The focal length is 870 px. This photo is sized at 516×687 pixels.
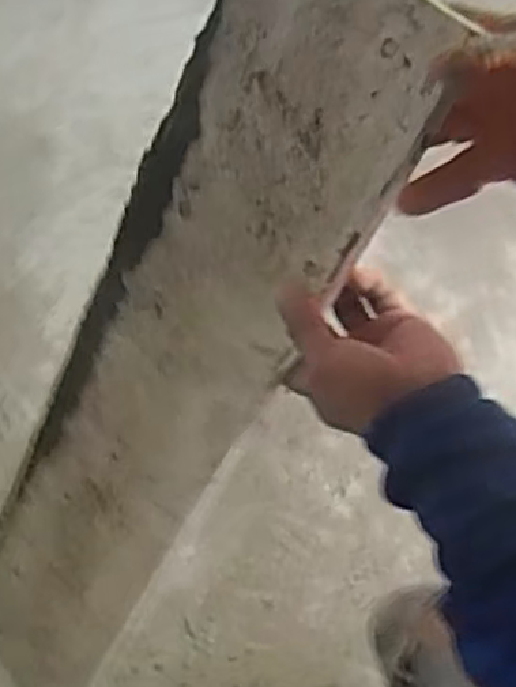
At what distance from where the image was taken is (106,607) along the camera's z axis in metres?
0.69

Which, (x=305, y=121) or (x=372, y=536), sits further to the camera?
(x=372, y=536)

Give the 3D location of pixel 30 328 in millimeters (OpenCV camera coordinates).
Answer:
(-356, -26, 1341)

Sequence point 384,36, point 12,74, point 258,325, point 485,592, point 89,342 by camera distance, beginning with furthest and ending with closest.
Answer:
1. point 12,74
2. point 89,342
3. point 258,325
4. point 384,36
5. point 485,592

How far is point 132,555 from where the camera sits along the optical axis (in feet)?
2.16

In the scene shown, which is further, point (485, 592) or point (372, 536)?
point (372, 536)

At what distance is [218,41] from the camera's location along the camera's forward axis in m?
0.51

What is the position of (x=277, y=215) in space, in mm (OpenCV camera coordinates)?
(11, -76, 506)

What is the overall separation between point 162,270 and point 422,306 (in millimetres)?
844

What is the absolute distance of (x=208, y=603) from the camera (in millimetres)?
1212

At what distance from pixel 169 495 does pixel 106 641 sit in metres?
0.16

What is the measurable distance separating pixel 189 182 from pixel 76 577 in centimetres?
34.3

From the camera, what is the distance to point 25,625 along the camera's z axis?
76.1 cm

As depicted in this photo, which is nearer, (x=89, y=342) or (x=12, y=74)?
(x=89, y=342)

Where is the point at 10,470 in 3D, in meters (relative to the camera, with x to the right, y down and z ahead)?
(-0.366, 0.183, 1.277)

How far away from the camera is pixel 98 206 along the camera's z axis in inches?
55.53

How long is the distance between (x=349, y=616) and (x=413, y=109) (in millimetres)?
921

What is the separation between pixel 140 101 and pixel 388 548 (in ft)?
2.68

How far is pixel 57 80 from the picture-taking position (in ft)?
4.87

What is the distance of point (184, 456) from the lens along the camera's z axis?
59.6 centimetres

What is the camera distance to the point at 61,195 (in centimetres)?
141.3

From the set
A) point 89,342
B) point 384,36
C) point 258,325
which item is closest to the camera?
point 384,36

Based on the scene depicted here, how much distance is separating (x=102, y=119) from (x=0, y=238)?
27.2 cm
